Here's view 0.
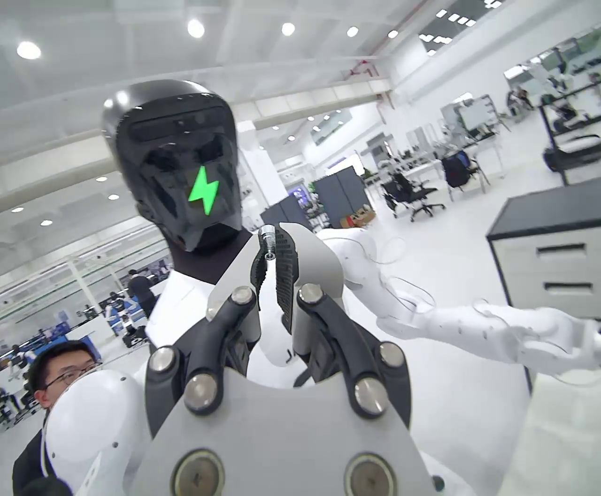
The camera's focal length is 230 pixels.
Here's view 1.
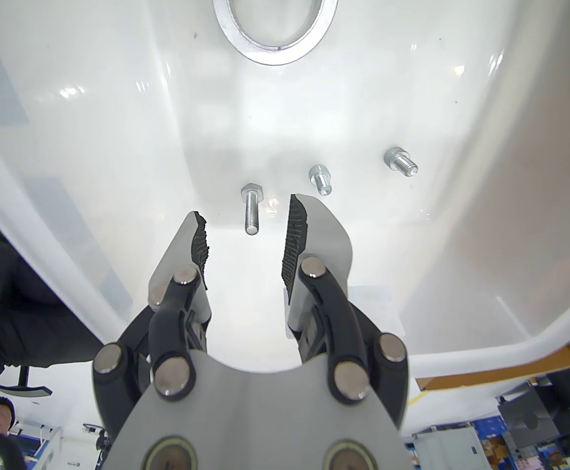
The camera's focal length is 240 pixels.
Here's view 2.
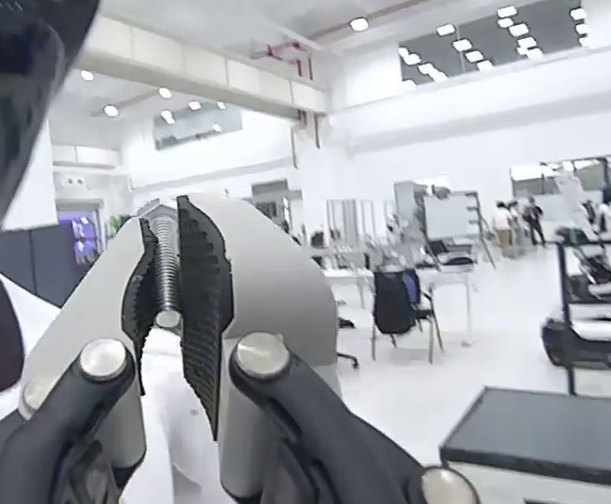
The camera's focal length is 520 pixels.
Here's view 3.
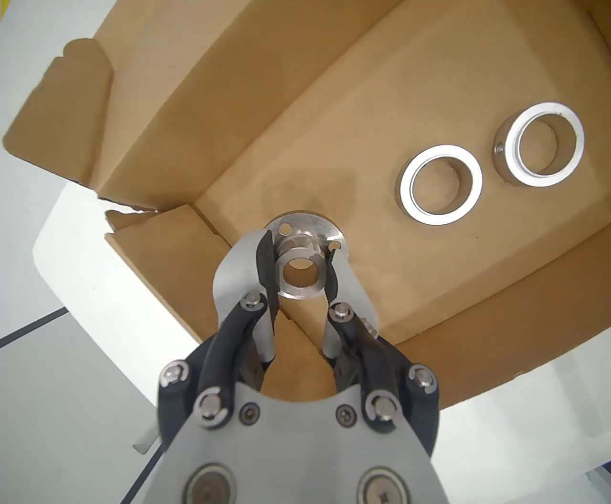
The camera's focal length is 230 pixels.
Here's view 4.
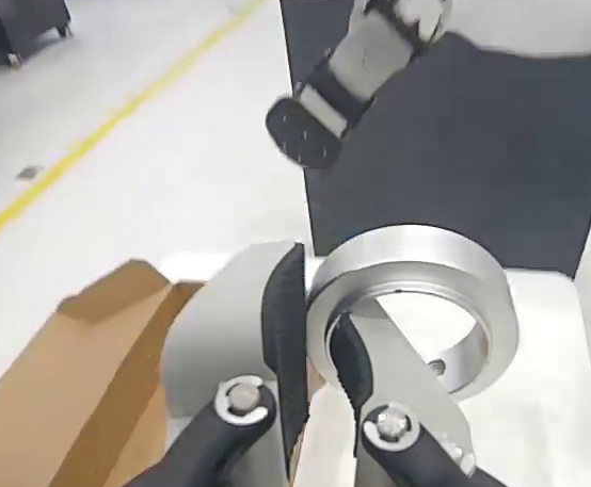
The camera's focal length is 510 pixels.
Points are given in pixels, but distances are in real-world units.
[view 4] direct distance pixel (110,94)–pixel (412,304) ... 330 cm.
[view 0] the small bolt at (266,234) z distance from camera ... 13 cm.
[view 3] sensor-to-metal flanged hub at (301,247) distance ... 12 cm.
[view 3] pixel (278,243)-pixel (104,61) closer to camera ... Pixel (278,243).
